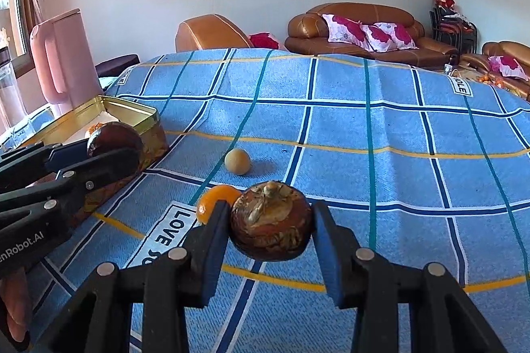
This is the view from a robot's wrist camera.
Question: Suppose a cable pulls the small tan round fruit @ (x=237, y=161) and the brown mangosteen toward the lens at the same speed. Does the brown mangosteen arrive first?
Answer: Yes

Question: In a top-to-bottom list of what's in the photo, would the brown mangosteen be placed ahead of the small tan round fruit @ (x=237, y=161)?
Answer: No

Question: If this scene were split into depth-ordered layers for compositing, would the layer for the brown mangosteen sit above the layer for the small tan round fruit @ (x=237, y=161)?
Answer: Yes

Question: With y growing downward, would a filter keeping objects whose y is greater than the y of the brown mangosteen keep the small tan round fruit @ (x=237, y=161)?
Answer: No

